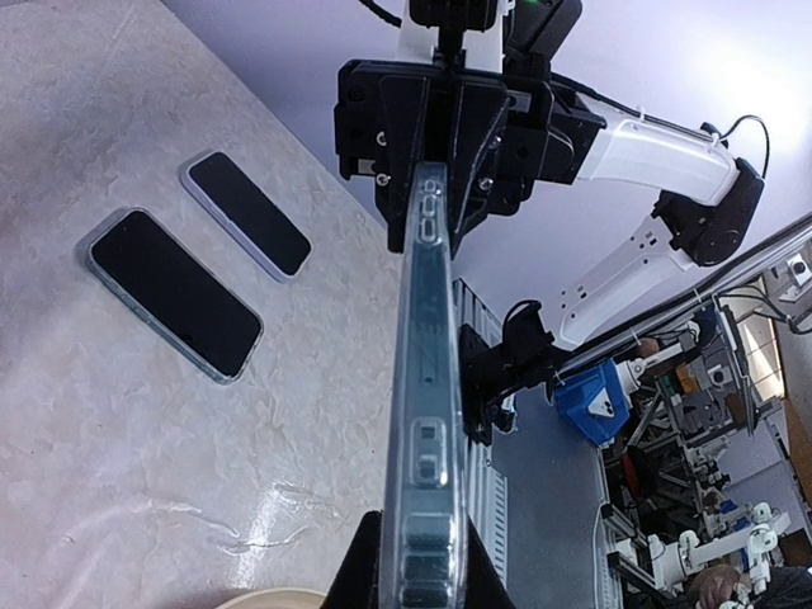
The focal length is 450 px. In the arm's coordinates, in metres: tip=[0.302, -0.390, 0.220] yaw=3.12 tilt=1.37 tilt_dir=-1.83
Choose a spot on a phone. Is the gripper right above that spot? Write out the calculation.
Phone: at (212, 178)
Going straight down, the gripper lands at: (137, 575)
Offset right in the image ≈ -0.065 m (measured parallel to the ground, though from here the point appears right of the landing spot)
Offset up in the image ≈ 0.339 m
Image right, in the arm's axes = (cos(yaw), sin(yaw)) = (cos(3.12), sin(3.12)) = (-1.000, 0.022)
Image up, in the arm's axes = (-sin(yaw), cos(yaw)) = (-0.022, -1.000)
Move = offset right * image right + offset up * image up = -0.065 * (-1.000, 0.022) + 0.339 * (-0.022, -1.000) = (0.058, -0.340) m
Target = tip + move = (0.302, -0.390) + (0.058, -0.340) = (0.360, -0.730) m
Length of the move = sqrt(0.058^2 + (-0.340)^2) = 0.345 m
Lined up (within 0.02 m)? 0.345 >= 0.02, so no
